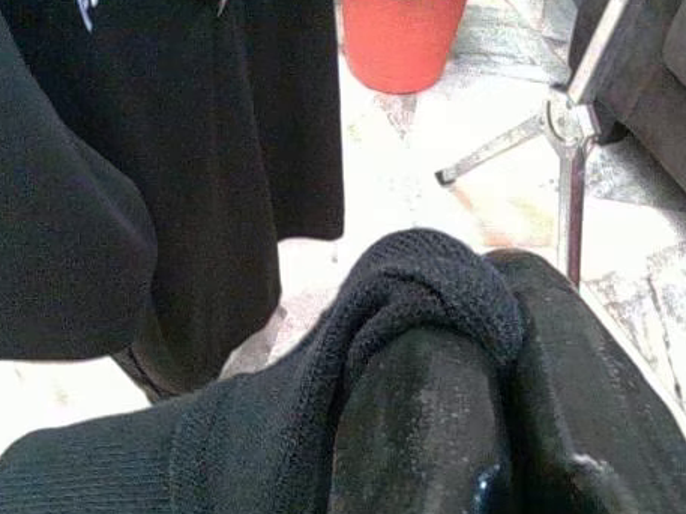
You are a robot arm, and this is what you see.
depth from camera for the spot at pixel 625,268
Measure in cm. 90.7 centimetres
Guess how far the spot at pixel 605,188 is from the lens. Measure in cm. 99.2 centimetres
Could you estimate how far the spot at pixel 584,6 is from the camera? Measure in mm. 959 millimetres
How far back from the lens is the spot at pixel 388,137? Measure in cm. 103.9 centimetres
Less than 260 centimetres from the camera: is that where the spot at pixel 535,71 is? yes
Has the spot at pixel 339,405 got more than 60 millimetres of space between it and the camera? yes
